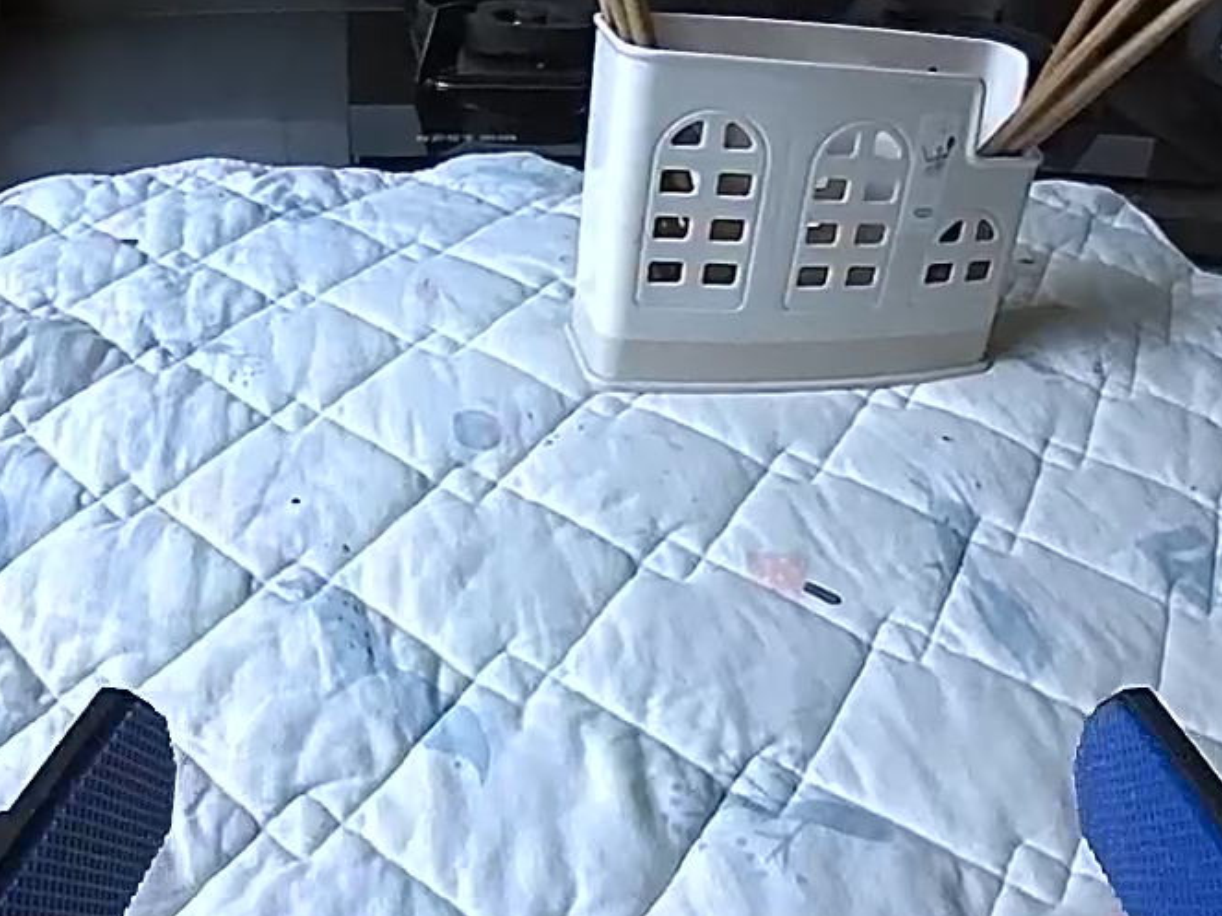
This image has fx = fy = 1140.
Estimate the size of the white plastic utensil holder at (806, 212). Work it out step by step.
Actual span ≈ 15.8 cm
Edges: (794, 387), (820, 25)
Apparent span = √((820 − 794)² + (387 − 25)²) = 363 px
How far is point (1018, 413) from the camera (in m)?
0.48
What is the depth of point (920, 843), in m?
0.28
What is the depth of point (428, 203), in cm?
61.6
